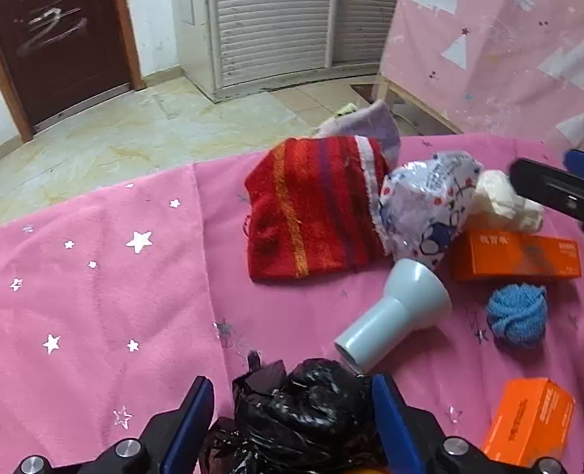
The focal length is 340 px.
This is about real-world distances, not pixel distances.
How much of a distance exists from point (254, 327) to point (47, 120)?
242.3 cm

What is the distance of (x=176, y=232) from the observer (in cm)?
17.9

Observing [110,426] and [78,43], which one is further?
[78,43]

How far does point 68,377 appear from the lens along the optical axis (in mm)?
123

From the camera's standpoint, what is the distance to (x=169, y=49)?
6.374ft

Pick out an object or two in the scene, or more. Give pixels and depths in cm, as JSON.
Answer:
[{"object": "pink tablecloth", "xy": [67, 309], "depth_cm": 14.5}, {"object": "small orange box", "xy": [529, 419], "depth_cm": 10.0}, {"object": "purple cloth", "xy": [371, 126], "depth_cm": 17.8}, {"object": "printed wrapper", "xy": [427, 209], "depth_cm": 13.0}, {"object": "crumpled black plastic bag", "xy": [294, 436], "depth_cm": 8.6}, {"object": "red striped cloth", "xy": [311, 215], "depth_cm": 16.5}]

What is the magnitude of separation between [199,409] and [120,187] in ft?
0.541

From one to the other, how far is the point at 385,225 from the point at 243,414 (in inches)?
3.90

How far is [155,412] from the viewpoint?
0.117m

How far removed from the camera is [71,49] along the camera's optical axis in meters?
1.553

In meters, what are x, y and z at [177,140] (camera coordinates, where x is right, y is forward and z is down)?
(-0.551, 1.555, -0.488)

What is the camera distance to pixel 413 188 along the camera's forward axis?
0.432 feet

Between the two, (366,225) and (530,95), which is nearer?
(366,225)

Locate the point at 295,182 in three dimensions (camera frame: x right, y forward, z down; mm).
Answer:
(1, 163, -26)

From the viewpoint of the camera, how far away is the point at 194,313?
148mm

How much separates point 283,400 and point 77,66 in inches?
93.74

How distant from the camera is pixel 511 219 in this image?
154 mm

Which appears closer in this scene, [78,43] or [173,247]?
[173,247]
